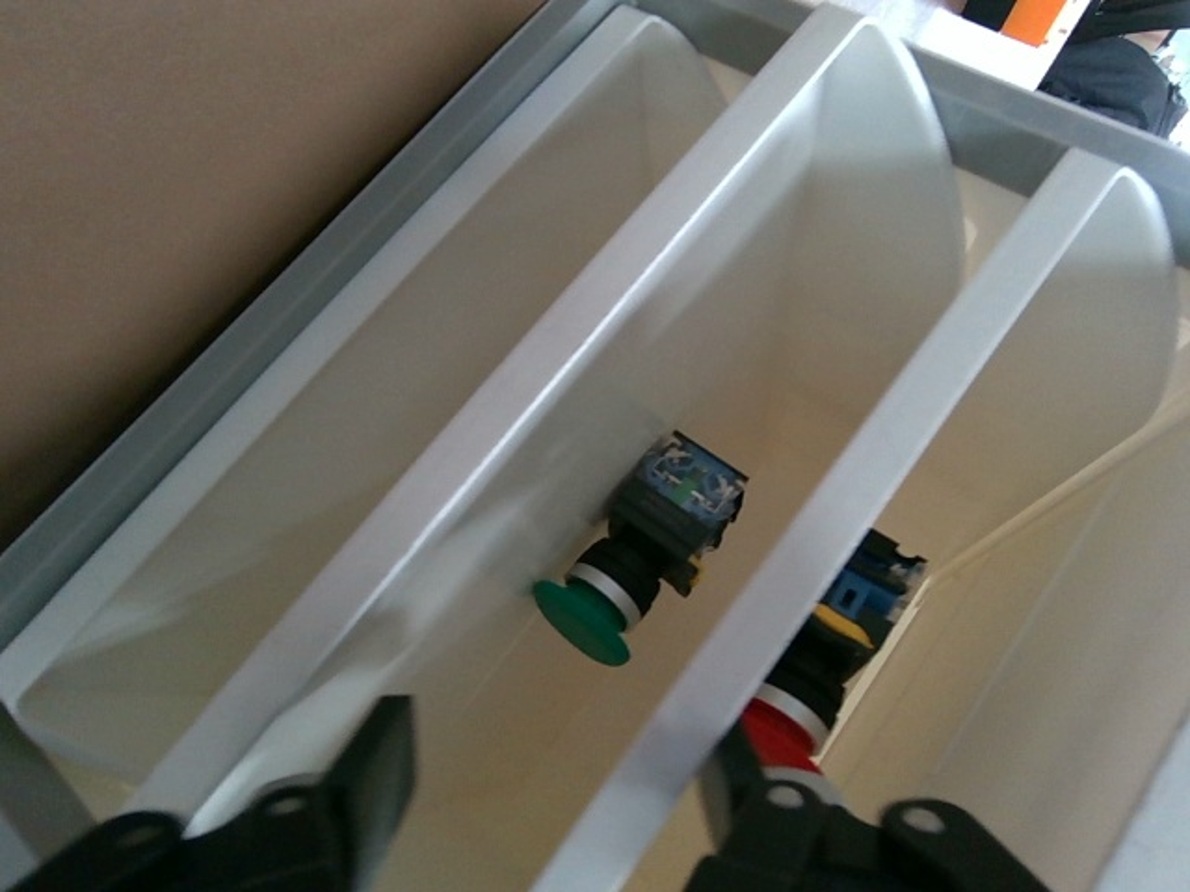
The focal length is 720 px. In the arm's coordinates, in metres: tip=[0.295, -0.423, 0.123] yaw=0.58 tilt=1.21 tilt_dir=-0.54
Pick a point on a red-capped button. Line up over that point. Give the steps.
Red-capped button: pixel (783, 723)
Where the gripper would land: (437, 619)
Offset right in the image ≈ 0.042 m
Offset up in the image ≈ -0.036 m
Image right, in the arm's axes = (cos(yaw), sin(yaw)) = (cos(0.58), sin(0.58)) = (0.836, 0.548)
Image up, in the arm's axes = (-sin(yaw), cos(yaw)) = (-0.548, 0.836)
Move = offset right × image right + offset up × image up = 0.042 × (0.836, 0.548) + (-0.036) × (-0.548, 0.836) = (0.055, -0.007) m
New position = tip + move = (0.295, -0.423) + (0.055, -0.007) = (0.350, -0.430) m
Distance to move = √(0.055² + (-0.007)²) = 0.055 m
Already lined up (within 0.02 m)? 0.055 ≥ 0.02, so no
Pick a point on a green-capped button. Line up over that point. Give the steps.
Green-capped button: pixel (642, 556)
Where the gripper would land: (437, 619)
Offset right in the image ≈ 0.062 m
Offset up in the image ≈ -0.056 m, after correcting for the viewing angle (in raw pixels, the point is above the landing spot)
Image right, in the arm's axes = (cos(yaw), sin(yaw)) = (cos(0.58), sin(0.58)) = (0.836, 0.548)
Image up, in the arm's axes = (-sin(yaw), cos(yaw)) = (-0.548, 0.836)
Move = offset right × image right + offset up × image up = 0.062 × (0.836, 0.548) + (-0.056) × (-0.548, 0.836) = (0.083, -0.013) m
New position = tip + move = (0.295, -0.423) + (0.083, -0.013) = (0.378, -0.436) m
Distance to move = √(0.083² + (-0.013)²) = 0.084 m
Already lined up (within 0.02 m)? 0.084 ≥ 0.02, so no
